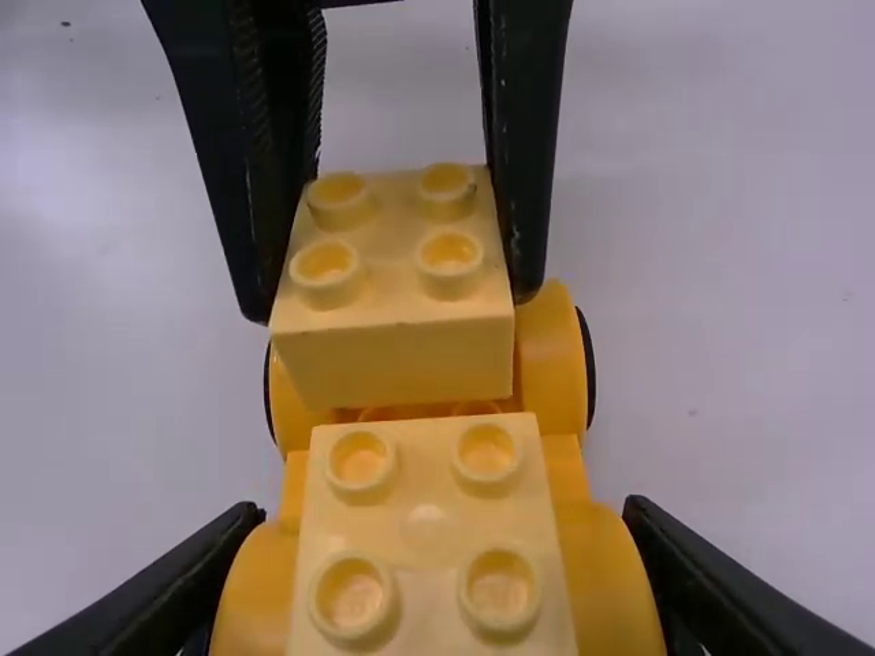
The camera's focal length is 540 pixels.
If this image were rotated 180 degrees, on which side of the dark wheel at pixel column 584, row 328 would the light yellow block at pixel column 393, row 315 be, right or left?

right

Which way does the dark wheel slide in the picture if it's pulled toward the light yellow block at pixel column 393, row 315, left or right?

left

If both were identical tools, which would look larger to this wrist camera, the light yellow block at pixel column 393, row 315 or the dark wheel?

the light yellow block

